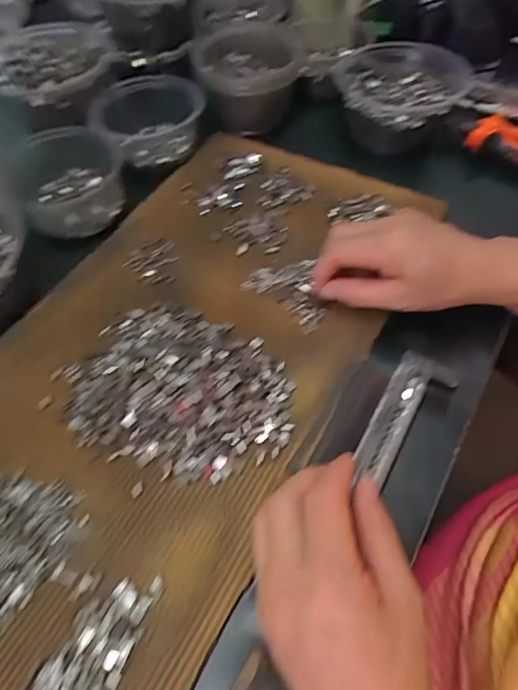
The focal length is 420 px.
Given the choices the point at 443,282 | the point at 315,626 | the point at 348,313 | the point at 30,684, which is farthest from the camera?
the point at 348,313

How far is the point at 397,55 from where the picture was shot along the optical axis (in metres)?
0.475

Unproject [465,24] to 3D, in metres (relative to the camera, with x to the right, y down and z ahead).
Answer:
(0.254, -0.396, 0.521)

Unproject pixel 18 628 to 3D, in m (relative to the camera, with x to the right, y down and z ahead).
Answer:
(-0.133, 0.157, 0.233)

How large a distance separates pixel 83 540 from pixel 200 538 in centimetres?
7.1

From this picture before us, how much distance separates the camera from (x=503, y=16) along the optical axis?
52.5 centimetres

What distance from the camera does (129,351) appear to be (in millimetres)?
305

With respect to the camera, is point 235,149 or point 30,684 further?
point 235,149

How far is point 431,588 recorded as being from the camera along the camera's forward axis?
1.070ft

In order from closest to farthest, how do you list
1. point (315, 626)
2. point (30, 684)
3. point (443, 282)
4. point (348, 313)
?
point (315, 626) < point (30, 684) < point (443, 282) < point (348, 313)

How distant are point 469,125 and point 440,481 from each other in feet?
1.228

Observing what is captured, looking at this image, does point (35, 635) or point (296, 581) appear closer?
point (296, 581)

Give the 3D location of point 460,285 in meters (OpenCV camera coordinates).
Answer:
(0.140, -0.041, 0.293)

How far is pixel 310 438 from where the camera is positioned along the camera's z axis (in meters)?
0.288

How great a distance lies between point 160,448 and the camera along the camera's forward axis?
0.282m

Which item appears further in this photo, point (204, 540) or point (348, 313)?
point (348, 313)

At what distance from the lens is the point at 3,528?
26.0cm

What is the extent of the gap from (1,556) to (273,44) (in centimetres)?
53.1

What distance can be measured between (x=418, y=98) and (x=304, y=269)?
26.9cm

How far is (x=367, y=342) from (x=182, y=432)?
0.156 meters

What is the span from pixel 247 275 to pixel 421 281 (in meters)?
0.145

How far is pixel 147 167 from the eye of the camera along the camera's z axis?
0.437 m

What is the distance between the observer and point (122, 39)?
1.607 ft
